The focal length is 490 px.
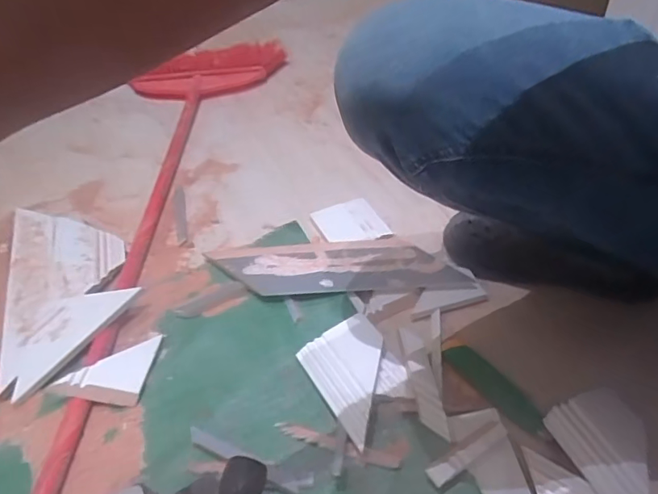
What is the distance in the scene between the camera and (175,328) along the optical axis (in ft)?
2.190

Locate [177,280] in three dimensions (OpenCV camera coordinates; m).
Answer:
(-0.218, 0.049, 0.724)

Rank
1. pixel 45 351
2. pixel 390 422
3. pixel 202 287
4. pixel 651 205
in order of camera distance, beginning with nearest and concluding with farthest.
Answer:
1. pixel 651 205
2. pixel 390 422
3. pixel 45 351
4. pixel 202 287

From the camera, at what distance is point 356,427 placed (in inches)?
20.46

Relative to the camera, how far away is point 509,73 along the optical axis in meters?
0.318

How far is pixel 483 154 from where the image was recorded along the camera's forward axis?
1.112 feet

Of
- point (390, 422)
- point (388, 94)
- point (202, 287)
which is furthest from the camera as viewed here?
point (202, 287)

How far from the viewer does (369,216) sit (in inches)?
31.10

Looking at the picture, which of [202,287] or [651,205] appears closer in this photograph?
[651,205]

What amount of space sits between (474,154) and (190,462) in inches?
16.90

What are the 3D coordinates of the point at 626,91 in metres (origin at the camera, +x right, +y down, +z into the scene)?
(0.213, -0.112, 0.337)

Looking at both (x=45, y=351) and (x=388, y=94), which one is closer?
(x=388, y=94)

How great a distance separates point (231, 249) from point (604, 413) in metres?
0.537

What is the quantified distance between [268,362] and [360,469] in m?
0.176

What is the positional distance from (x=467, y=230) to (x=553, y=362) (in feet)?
0.666

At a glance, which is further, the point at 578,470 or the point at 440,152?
the point at 578,470

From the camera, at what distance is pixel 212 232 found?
0.802 metres

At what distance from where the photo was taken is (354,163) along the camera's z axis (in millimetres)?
837

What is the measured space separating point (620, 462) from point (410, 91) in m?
0.422

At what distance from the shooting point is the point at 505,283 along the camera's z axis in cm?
66.4

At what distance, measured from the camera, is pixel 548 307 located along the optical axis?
63.9cm

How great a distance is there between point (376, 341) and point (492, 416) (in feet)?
0.508

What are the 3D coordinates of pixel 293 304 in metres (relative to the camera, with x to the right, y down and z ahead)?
(-0.048, 0.078, 0.665)
